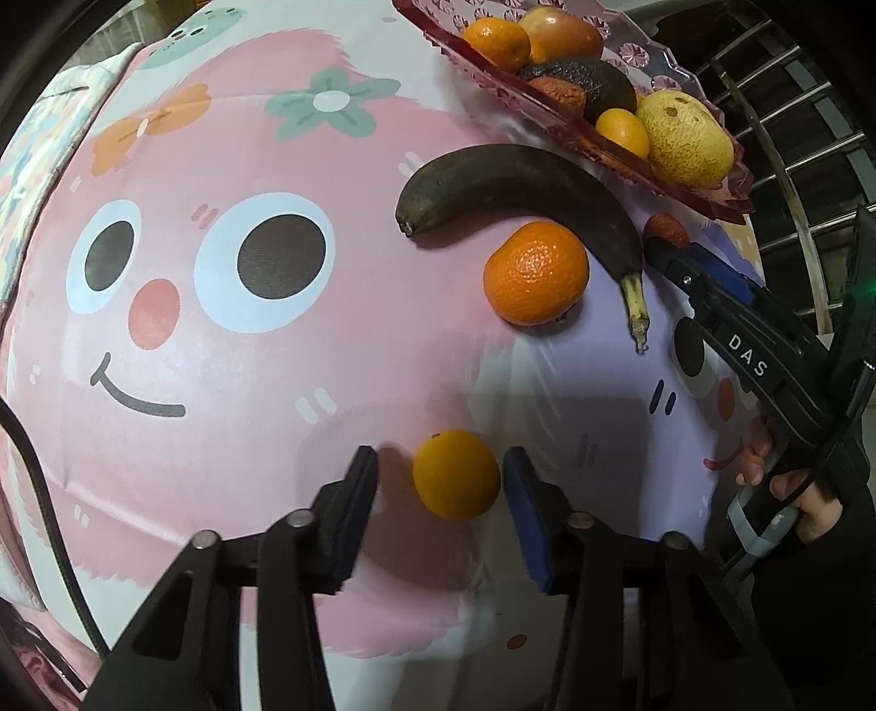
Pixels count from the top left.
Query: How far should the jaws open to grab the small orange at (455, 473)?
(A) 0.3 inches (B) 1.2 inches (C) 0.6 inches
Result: (B) 1.2 inches
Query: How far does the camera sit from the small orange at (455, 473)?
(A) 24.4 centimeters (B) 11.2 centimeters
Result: (B) 11.2 centimeters
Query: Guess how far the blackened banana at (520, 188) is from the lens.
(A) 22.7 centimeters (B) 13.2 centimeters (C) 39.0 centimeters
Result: (B) 13.2 centimeters
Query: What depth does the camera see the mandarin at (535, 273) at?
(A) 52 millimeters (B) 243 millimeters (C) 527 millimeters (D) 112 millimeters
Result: (D) 112 millimeters
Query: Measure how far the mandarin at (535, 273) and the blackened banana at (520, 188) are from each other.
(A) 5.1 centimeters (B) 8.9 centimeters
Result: (A) 5.1 centimeters
